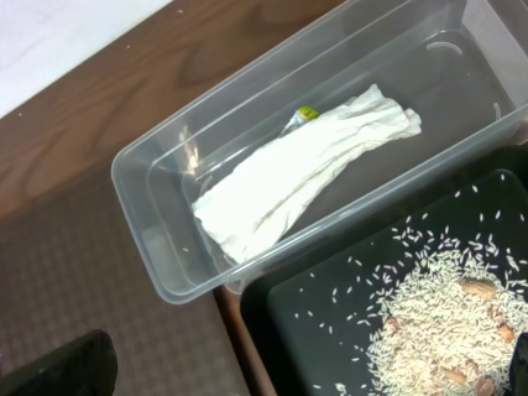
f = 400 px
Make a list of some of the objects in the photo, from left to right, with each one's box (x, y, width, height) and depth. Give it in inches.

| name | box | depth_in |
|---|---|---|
| white cloth | [193, 85, 227, 179] | 13.8 |
| brown almond | [460, 278, 36, 23] | 13.0 |

